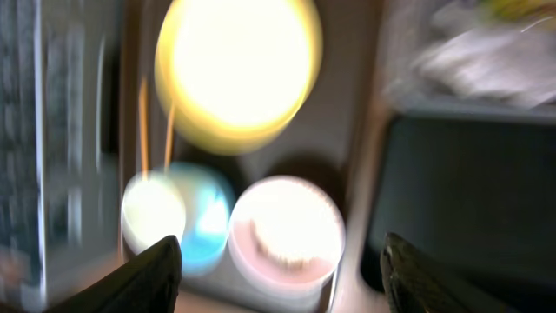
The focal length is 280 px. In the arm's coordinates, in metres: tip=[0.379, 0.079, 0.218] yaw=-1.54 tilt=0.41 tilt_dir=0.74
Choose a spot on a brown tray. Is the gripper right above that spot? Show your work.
Brown tray: pixel (311, 152)
Going straight down, the gripper lands at: (331, 162)
Offset right in the picture ≈ -0.023 m
Offset up in the picture ≈ 0.011 m
Picture right, in the arm's axes = (cos(yaw), sin(yaw)) = (cos(-1.54), sin(-1.54)) = (0.031, -1.000)
Picture up, in the arm's axes = (-sin(yaw), cos(yaw)) = (1.000, 0.031)
Move = offset right × picture right + offset up × picture up = -0.023 × (0.031, -1.000) + 0.011 × (1.000, 0.031) = (0.010, 0.023) m
Target = tip + move = (0.379, 0.079) + (0.010, 0.023) = (0.389, 0.102) m
Length of the move = √(0.010² + 0.023²) = 0.025 m
Lined up (within 0.02 m)? 0.025 ≥ 0.02, so no
